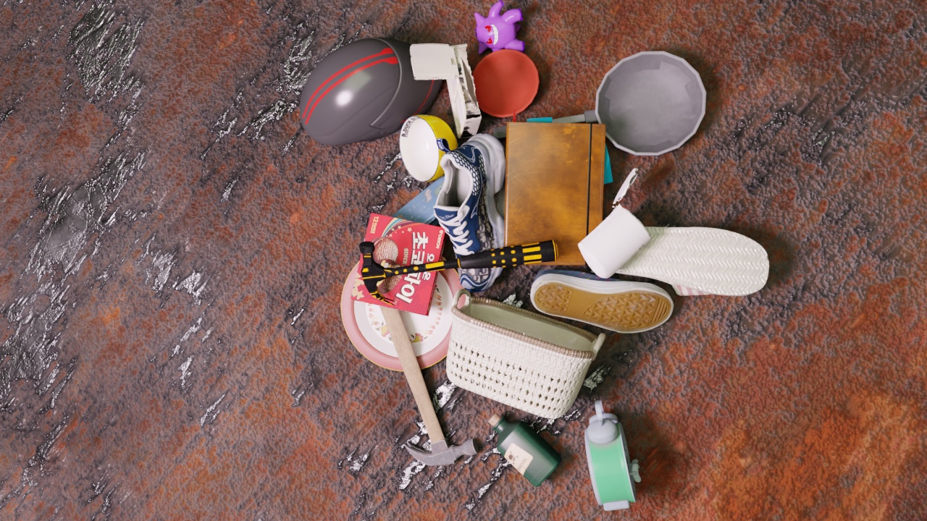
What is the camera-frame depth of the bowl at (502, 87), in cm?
118.1
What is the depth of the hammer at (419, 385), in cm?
116.5
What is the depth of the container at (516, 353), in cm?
107.6
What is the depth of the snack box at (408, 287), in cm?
114.9
